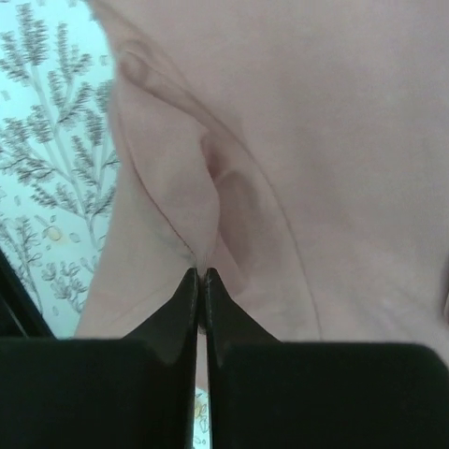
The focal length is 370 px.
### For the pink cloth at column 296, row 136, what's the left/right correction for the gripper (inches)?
It's 1.5 inches right.

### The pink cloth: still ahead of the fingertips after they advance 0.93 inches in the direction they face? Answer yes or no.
yes

